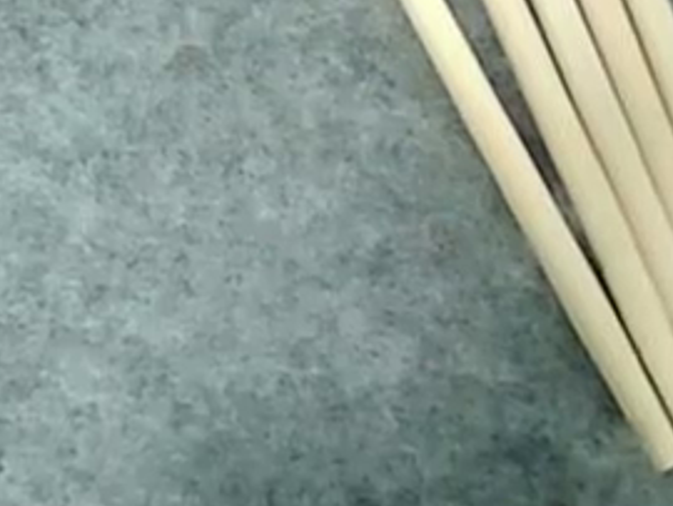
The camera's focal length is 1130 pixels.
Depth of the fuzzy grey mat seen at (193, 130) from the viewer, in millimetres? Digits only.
165
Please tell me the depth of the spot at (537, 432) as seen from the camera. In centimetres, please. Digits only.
15.4
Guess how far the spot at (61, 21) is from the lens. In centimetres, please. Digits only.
16.9
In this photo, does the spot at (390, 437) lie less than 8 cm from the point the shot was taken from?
No
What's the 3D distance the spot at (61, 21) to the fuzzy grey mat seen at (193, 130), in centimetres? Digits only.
2.7
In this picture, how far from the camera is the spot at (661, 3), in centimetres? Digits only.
17.0
